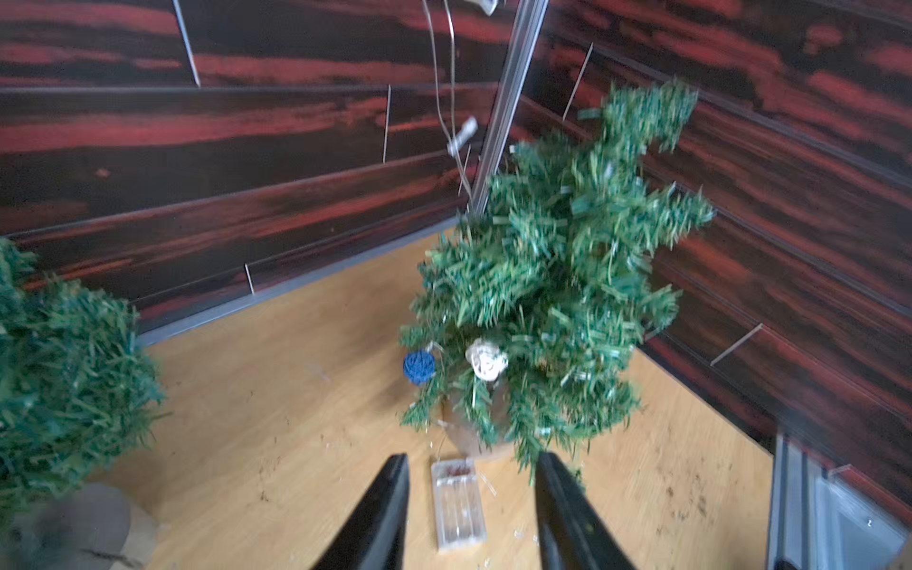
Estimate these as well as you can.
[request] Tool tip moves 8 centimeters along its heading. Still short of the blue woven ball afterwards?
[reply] yes
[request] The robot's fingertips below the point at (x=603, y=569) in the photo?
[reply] no
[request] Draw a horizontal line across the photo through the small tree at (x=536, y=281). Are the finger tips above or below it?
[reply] below
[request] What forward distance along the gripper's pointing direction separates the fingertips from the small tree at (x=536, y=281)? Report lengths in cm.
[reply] 15.2 centimeters
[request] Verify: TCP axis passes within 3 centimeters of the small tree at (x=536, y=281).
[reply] no
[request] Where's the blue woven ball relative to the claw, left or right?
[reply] left
